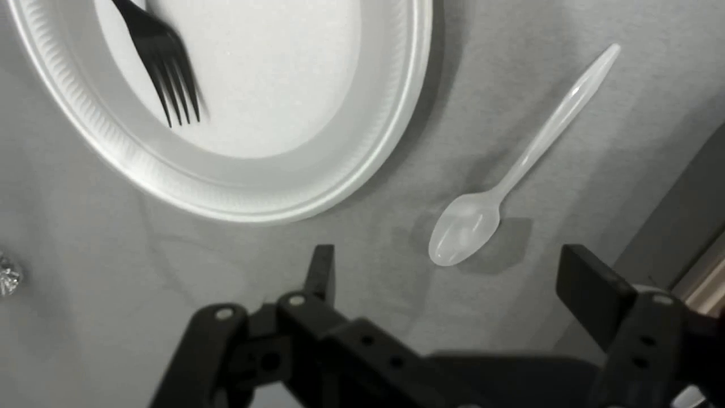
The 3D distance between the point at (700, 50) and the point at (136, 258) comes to 37cm.
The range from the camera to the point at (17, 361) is 46cm.
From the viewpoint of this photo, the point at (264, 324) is 11cm away.
